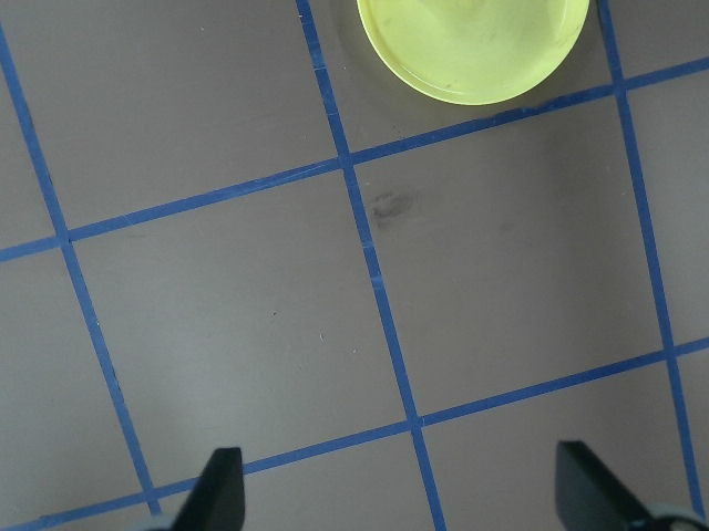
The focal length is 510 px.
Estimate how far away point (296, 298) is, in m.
0.441
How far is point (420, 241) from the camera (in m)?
0.439
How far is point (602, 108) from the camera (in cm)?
43.1
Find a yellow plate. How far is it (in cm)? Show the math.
Position in the image: (466, 52)
Edges: (377, 52), (567, 52)
Size in the image = 567 - 377 = 190 px
Actual size ≈ 15.2 cm
Depth = focal length · actual size / size in the image = 510 · 15.2 / 190 = 40.8 cm
